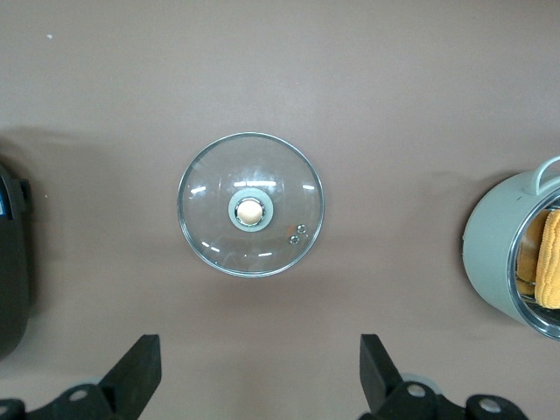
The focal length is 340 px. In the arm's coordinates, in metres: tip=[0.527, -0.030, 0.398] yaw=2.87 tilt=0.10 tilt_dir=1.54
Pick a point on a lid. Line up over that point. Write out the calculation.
Lid: at (251, 205)
Going straight down, the gripper lands at: (270, 210)
Gap right in the image ≈ -0.028 m
Gap up in the image ≈ 0.012 m
Image right, in the arm's axes = (cos(yaw), sin(yaw)) = (cos(2.87), sin(2.87)) = (-0.963, 0.268)
Image up, in the arm's axes = (-sin(yaw), cos(yaw)) = (-0.268, -0.963)
Move = gap right × image right + gap up × image up = -0.028 × (-0.963, 0.268) + 0.012 × (-0.268, -0.963) = (0.024, -0.019) m
Target = tip + move = (0.527, -0.030) + (0.024, -0.019) = (0.551, -0.049) m
Length of the move = √(0.024² + (-0.019)²) = 0.031 m
Lined up before the move (within 0.02 m)? 0.031 ≥ 0.02, so no
